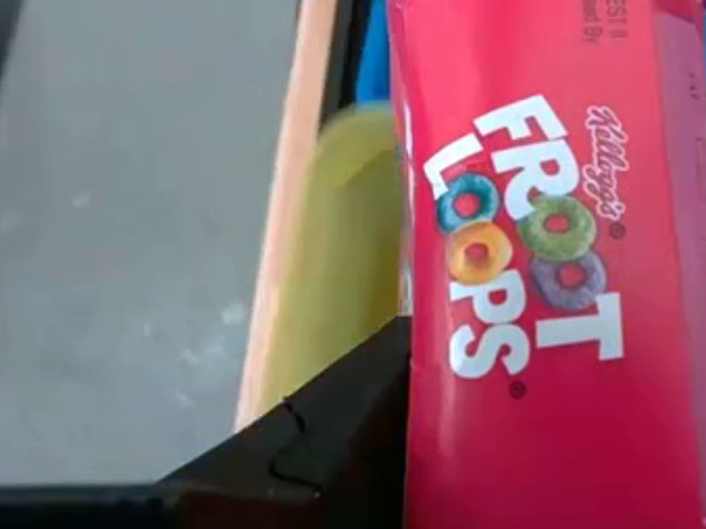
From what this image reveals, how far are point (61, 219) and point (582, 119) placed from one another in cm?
138.3

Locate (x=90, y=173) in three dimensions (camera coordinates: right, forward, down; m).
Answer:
(-0.477, 1.339, -0.170)

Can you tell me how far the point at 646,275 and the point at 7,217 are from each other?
1.474 m

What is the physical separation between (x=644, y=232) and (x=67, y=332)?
132.2 cm

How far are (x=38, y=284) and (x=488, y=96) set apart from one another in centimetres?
137.3

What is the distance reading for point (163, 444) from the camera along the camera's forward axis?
1.170m

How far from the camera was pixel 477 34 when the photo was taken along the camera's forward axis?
2.88 inches

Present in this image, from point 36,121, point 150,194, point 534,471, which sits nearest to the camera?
point 534,471

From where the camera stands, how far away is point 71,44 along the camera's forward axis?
4.682ft

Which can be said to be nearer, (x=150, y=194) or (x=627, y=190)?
(x=627, y=190)

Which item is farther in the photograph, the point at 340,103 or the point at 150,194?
the point at 150,194

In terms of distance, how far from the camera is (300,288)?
17.4cm

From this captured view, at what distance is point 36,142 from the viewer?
139.7 cm

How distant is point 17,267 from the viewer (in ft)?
4.403

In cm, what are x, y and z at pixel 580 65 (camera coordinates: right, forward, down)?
(2.4, 6.9, -2.2)

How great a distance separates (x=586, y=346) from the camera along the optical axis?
6.4 centimetres

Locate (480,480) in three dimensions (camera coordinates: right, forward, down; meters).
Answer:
(0.012, 0.065, 0.021)

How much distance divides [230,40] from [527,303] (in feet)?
4.381

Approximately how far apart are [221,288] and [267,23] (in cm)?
50.5

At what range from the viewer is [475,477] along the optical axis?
0.065 meters

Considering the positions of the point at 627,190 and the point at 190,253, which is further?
the point at 190,253

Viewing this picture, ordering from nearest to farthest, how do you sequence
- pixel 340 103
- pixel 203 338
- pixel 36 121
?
pixel 340 103
pixel 203 338
pixel 36 121

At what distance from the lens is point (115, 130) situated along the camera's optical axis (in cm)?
134.3
